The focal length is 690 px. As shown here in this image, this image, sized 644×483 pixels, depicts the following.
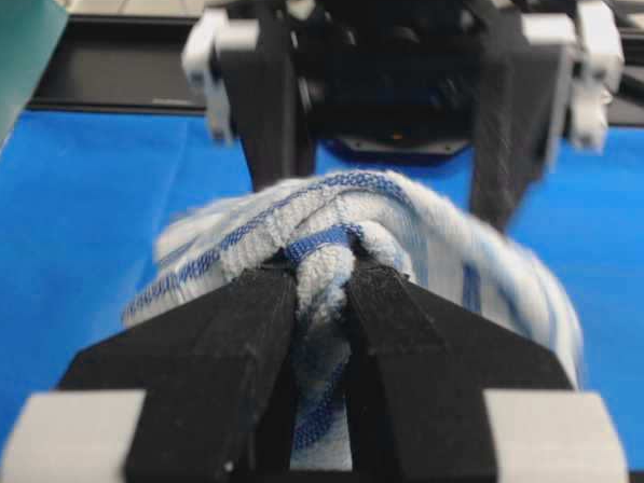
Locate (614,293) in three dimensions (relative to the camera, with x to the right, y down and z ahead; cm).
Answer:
(21.7, 3.9, 51.2)

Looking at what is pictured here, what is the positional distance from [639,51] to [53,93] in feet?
2.096

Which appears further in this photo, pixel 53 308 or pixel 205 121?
pixel 205 121

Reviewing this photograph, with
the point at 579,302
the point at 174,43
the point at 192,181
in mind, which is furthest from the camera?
the point at 174,43

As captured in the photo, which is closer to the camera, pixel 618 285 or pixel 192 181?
pixel 618 285

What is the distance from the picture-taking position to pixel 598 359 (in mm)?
471

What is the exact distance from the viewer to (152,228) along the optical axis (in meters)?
0.569

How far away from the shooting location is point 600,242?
1.801 feet

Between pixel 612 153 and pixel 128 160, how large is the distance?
44.3 cm

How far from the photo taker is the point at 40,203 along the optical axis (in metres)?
0.594

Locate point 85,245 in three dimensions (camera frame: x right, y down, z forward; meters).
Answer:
(-0.193, 0.003, 0.557)

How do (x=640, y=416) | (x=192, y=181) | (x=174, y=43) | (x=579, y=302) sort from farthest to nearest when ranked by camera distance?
(x=174, y=43), (x=192, y=181), (x=579, y=302), (x=640, y=416)

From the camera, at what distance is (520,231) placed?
1.836 feet

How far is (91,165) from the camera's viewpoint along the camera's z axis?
2.062ft

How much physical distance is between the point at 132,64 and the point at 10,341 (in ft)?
1.267

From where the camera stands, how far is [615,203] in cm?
58.1

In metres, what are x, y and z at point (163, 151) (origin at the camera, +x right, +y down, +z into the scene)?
(-0.149, -0.084, 0.641)

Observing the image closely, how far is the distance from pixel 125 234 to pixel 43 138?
0.557 feet

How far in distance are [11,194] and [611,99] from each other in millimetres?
588

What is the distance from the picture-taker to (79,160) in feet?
2.080

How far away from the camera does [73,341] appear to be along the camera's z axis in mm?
490

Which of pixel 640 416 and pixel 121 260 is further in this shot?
pixel 121 260

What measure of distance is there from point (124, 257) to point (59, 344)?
0.091m
